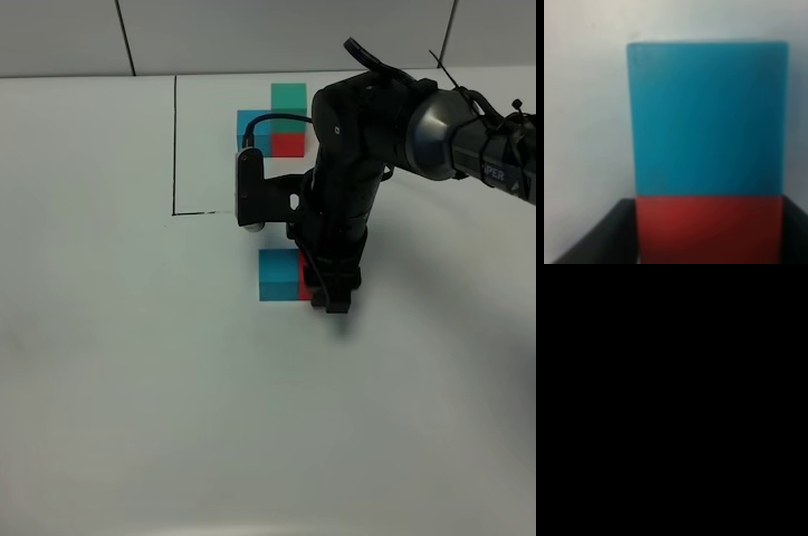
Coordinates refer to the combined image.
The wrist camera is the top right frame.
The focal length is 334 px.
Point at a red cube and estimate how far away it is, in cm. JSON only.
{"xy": [709, 227], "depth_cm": 10.1}
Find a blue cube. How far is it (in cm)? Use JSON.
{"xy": [707, 117], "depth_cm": 9.3}
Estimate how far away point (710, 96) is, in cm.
9.2
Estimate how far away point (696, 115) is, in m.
0.093
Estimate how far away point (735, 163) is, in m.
0.097
